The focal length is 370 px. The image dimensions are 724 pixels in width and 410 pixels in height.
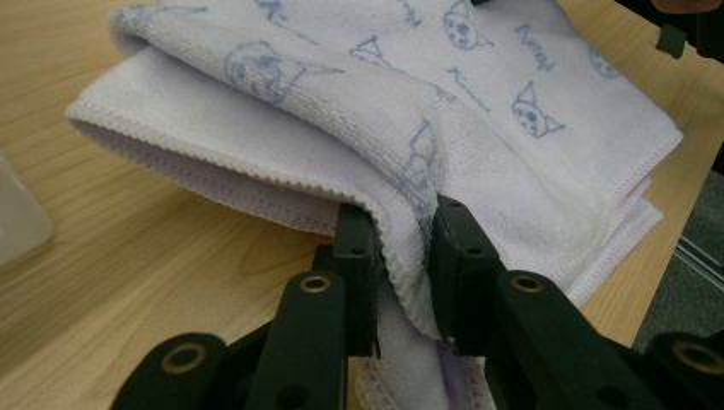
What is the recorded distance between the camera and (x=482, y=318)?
77mm

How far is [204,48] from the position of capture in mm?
90

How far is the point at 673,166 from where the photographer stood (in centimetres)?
24.1

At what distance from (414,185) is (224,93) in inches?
2.07

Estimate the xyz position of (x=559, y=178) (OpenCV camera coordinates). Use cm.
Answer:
(8.3, -1.1, 15.3)

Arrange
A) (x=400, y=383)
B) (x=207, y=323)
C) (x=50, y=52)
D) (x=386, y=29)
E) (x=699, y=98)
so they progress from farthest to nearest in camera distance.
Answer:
1. (x=699, y=98)
2. (x=50, y=52)
3. (x=386, y=29)
4. (x=207, y=323)
5. (x=400, y=383)

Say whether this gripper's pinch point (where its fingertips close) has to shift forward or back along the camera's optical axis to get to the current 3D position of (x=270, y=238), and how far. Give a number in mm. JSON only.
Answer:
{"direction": "forward", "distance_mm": 35}

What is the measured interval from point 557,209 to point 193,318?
133 mm

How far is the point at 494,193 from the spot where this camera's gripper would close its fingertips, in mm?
34

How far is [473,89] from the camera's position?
0.511 ft

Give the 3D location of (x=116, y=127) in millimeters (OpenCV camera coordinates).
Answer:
(-57, -18, 86)

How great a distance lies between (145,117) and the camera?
0.286 ft

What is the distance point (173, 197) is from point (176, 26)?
0.251 ft

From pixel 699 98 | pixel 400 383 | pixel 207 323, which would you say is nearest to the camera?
pixel 400 383

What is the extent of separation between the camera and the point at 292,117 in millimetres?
92

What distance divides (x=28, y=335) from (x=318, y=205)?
101 millimetres

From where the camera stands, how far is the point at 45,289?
0.123m

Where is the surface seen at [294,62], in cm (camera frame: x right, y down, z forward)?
(-1.7, -3.6, 9.5)

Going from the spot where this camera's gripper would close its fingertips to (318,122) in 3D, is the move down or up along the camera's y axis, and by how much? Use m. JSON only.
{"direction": "up", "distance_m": 0.026}

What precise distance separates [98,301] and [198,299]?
0.106ft

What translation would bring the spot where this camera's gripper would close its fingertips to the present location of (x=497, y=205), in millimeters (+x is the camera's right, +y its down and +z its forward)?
(32, -6, 3)

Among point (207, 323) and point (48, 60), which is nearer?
point (207, 323)

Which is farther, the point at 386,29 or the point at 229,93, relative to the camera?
the point at 386,29

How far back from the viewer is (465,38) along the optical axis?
0.549 feet

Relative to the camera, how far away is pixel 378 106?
9.3 cm

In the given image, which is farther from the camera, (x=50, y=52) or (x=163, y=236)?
(x=50, y=52)
